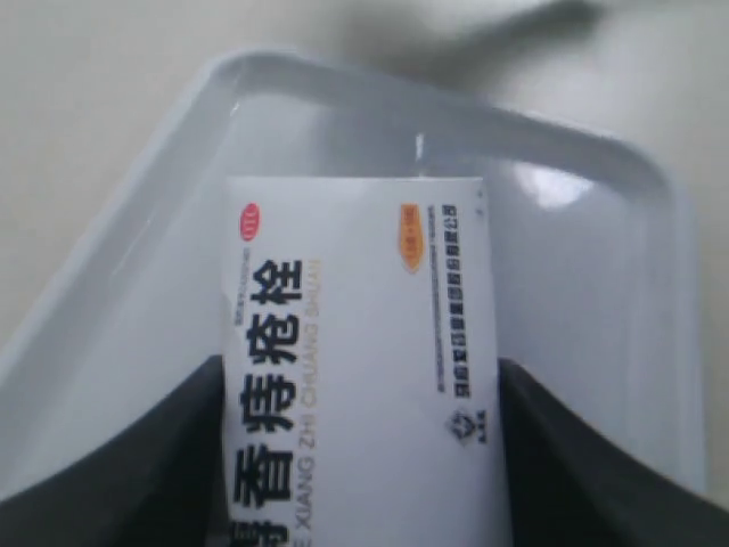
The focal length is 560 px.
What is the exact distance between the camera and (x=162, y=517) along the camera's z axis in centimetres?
7.4

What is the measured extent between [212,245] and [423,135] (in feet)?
0.324

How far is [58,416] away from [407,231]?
0.420 feet

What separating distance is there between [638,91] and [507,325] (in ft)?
0.454

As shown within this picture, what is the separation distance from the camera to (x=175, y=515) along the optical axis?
3.12 inches

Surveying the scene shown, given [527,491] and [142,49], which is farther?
[142,49]

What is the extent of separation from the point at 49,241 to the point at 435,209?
158mm

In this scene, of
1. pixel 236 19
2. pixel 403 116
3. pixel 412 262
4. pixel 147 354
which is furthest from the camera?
pixel 236 19

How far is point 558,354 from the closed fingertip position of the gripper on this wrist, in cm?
9.0

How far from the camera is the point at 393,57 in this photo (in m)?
0.261

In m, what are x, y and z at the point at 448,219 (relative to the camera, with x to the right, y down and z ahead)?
(0.017, -0.006, 0.111)

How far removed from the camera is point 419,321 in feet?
0.339

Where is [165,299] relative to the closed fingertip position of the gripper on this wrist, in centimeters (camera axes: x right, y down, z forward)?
(-6.9, -1.4, 7.4)

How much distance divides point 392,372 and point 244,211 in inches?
1.68

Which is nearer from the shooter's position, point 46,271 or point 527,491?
point 527,491

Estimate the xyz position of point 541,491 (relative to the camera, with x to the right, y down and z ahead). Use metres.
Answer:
(0.027, 0.036, 0.084)

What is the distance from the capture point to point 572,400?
17.6 cm

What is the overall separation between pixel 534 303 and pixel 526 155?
0.068 metres

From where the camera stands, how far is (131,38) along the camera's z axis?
26.7cm

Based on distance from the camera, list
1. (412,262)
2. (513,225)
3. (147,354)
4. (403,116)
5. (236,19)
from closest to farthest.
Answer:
(412,262)
(147,354)
(513,225)
(403,116)
(236,19)

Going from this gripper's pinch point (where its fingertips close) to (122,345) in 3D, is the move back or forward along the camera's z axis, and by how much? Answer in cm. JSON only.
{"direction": "forward", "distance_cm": 6.4}

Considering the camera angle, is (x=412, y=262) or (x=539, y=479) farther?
(x=412, y=262)

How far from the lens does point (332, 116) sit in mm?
243

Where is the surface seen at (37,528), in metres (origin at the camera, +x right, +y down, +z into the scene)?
(-0.035, 0.030, 0.061)

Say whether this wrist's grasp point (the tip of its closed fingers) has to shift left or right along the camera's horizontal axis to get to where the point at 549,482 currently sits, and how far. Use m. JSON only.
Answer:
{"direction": "right", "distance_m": 0.025}

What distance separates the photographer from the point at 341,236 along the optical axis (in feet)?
0.359

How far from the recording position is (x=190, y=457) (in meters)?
0.084
